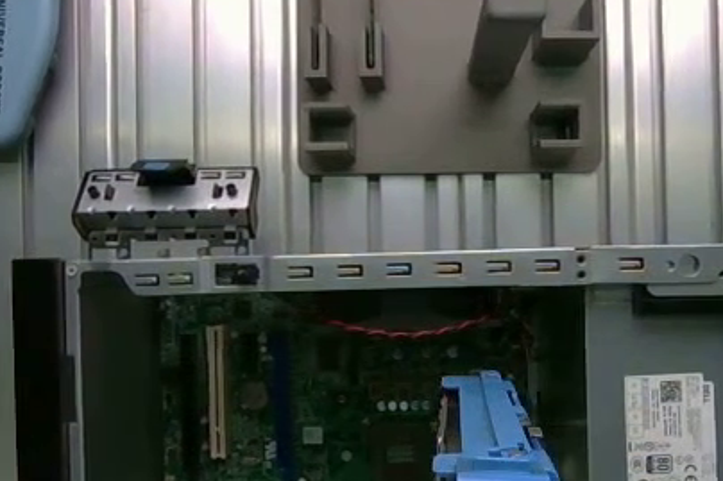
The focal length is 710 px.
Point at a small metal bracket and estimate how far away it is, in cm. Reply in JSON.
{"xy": [163, 199], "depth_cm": 35.2}
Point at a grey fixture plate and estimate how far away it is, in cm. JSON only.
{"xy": [448, 11], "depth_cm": 47.9}
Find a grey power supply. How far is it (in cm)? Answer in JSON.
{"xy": [673, 453], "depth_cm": 33.1}
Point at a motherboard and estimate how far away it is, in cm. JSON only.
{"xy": [355, 426], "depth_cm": 46.9}
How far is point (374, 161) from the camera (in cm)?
47.8
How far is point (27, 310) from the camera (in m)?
0.310
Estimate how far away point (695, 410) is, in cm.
33.1
